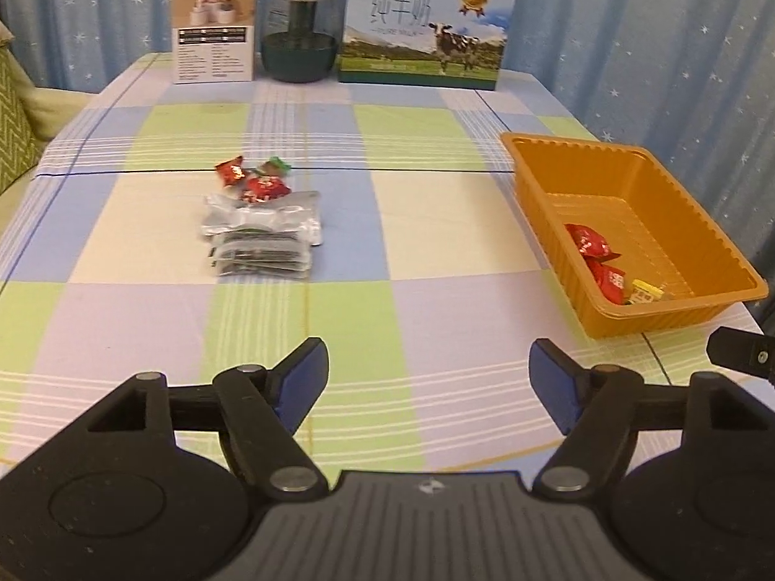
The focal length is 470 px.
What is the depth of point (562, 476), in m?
0.060
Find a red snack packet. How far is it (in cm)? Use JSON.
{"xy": [598, 251], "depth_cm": 42.5}
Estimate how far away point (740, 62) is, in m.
0.899
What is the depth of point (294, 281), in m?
0.372
